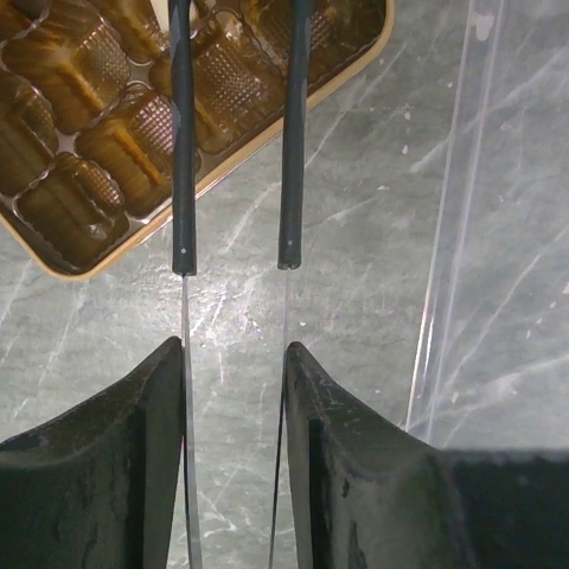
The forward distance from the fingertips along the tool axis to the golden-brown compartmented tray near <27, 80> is 4.5 inches.
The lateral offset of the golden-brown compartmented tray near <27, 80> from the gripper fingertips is 3.5 inches left.
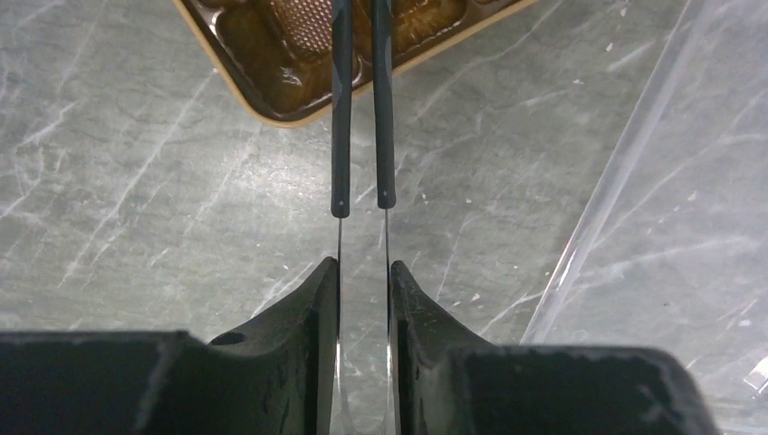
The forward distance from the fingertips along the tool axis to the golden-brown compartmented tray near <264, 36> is 3.5 inches.
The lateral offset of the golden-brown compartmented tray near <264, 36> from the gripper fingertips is 1.8 inches left.
